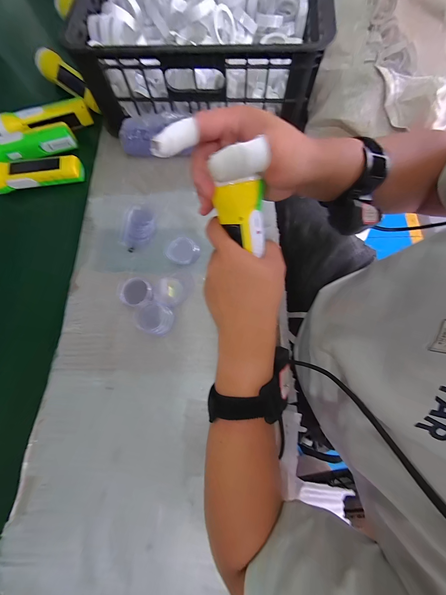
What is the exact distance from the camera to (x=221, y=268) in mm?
214

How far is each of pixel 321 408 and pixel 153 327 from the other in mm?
266

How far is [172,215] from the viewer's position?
386mm

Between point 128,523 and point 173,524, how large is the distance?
0.179 ft

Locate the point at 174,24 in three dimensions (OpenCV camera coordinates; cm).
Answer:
(-8.5, -48.0, 39.7)

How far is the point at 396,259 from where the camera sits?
279mm

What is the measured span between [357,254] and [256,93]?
34.2cm

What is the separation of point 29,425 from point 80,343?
265 millimetres

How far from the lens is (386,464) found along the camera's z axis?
0.546 feet

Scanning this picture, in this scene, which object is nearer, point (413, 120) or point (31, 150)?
point (413, 120)

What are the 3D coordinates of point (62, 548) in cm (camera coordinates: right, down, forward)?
(-18.6, 29.2, 26.1)

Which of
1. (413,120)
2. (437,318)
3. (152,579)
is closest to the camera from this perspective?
(437,318)

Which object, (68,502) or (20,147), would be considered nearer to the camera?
(68,502)

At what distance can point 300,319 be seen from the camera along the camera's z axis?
1.442ft

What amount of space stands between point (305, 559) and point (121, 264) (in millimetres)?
394

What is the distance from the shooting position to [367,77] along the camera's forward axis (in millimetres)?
335

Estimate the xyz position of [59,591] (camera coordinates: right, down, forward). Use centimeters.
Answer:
(-18.0, 32.4, 24.9)

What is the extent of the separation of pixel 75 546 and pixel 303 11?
899 mm

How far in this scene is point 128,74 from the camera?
358mm

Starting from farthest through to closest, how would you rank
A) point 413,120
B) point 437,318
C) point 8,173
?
point 8,173
point 413,120
point 437,318

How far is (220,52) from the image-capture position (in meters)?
0.311

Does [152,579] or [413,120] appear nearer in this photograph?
[152,579]

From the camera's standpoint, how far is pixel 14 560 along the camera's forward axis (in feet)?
0.843
